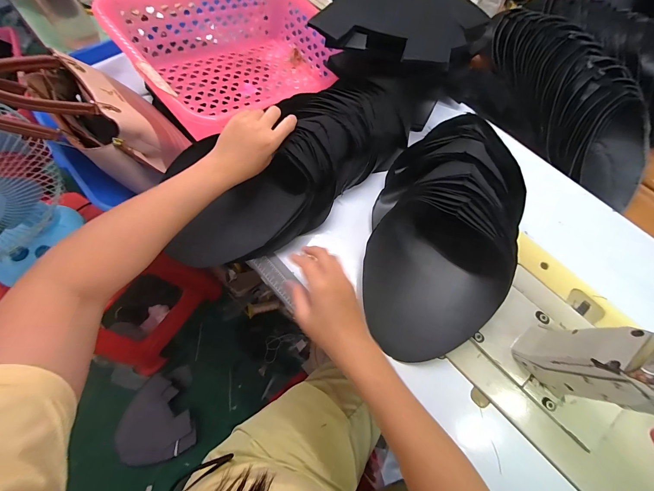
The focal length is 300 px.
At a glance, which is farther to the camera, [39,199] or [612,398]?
[39,199]

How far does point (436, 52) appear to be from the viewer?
1.552ft

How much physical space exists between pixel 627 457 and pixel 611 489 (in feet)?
0.14

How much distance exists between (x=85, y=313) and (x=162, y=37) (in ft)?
1.91

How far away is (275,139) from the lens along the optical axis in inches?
16.36

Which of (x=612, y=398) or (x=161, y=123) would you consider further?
(x=161, y=123)

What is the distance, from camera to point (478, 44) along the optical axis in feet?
1.87

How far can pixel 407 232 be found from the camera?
1.441 ft

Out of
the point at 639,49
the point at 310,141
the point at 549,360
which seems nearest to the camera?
the point at 549,360

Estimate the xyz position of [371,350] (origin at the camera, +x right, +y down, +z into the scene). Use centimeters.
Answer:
(4.6, 10.9, 31.2)

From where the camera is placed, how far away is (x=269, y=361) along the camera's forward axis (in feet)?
3.64

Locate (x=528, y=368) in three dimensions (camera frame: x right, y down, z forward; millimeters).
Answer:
(257, 156, 382)

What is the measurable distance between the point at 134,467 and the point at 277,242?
38.68 inches

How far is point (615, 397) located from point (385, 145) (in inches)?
17.06

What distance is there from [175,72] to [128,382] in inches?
40.44

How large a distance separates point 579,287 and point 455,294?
0.642 feet

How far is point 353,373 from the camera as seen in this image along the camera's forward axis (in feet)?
0.99

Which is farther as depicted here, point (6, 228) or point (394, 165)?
point (6, 228)

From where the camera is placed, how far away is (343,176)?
0.49 metres

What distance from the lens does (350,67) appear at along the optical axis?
56.3 centimetres

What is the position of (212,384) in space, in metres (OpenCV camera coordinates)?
(-0.404, 0.491, 1.063)

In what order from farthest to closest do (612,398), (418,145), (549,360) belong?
(418,145) → (549,360) → (612,398)

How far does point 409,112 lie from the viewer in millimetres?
545
